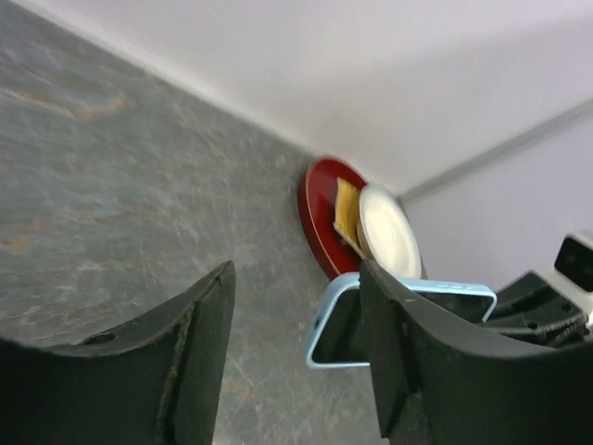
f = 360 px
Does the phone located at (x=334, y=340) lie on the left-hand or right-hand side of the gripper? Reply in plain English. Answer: That's right.
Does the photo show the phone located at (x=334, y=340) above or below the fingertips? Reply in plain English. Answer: The phone located at (x=334, y=340) appears below the fingertips in the photo.
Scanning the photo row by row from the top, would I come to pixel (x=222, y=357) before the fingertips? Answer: No.
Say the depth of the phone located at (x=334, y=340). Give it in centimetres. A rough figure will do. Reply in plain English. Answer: Its depth is about 24 cm.
